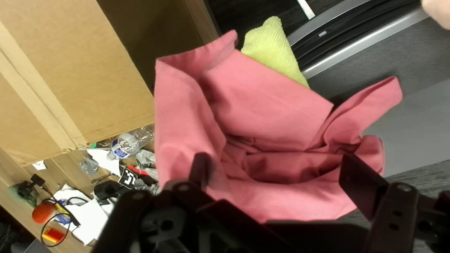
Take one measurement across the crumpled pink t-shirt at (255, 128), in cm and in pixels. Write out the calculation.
Physical size ≈ 17.7 cm
Edges: (154, 99), (384, 166)
Apparent size = √((384 - 154)² + (166 - 99)²) = 240 px
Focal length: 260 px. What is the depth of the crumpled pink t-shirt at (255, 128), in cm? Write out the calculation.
Depth = focal length × physical size / apparent size = 260 × 17.7 / 240 = 19.2 cm
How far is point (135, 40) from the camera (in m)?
0.342
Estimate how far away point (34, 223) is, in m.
1.134
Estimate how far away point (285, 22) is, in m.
1.171
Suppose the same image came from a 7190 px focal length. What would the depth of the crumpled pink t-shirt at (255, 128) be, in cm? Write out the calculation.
Depth = focal length × physical size / apparent size = 7190 × 17.7 / 240 = 530.3 cm
